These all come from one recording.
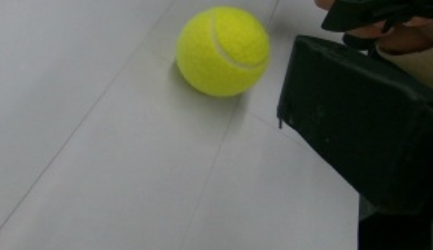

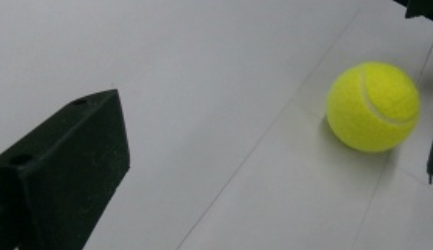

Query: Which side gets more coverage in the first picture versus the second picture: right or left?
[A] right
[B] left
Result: A
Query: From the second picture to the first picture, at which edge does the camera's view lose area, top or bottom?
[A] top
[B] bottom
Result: A
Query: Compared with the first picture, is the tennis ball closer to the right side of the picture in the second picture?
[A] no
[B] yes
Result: B
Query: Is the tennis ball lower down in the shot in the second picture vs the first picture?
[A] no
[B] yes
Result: B
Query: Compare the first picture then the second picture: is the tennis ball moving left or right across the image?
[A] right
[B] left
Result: A
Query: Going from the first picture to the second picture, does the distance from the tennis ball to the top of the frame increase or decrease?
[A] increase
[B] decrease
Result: A
